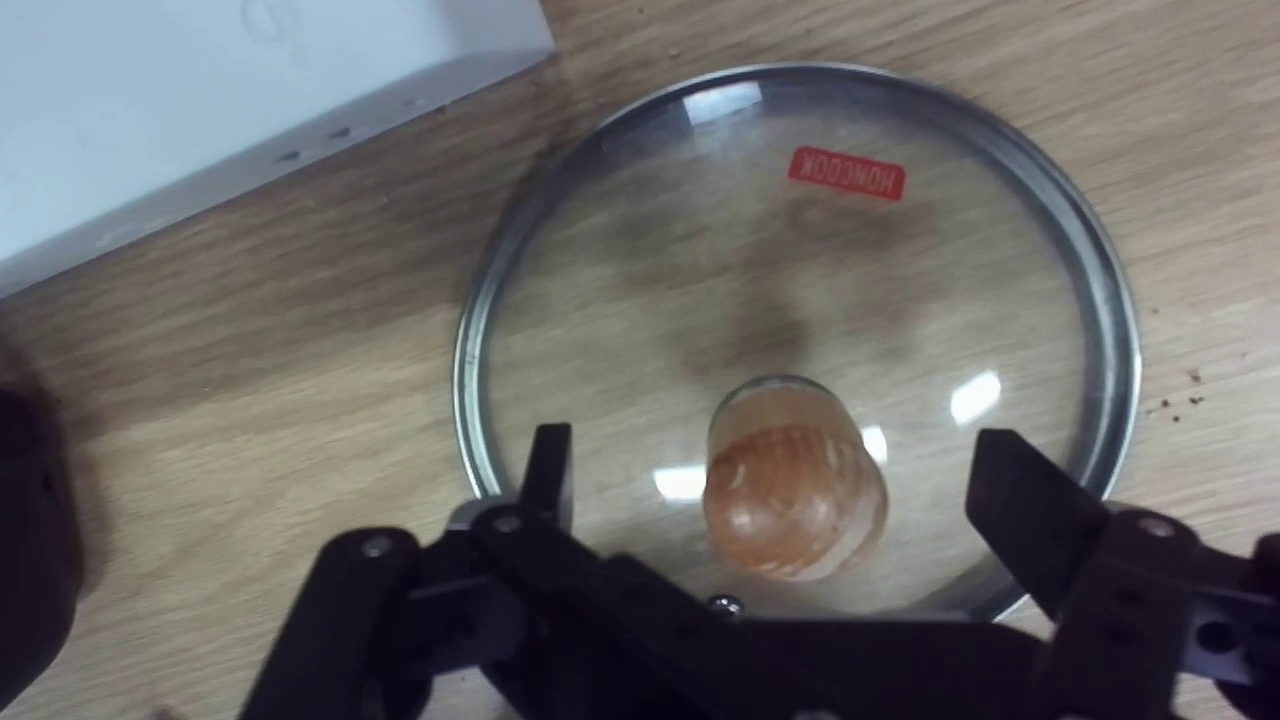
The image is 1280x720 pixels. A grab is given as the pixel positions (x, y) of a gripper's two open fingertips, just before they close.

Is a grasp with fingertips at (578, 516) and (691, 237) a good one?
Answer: No

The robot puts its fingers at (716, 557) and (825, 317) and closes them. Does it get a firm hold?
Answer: Yes

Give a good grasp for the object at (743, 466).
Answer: [[656, 477], [921, 426]]

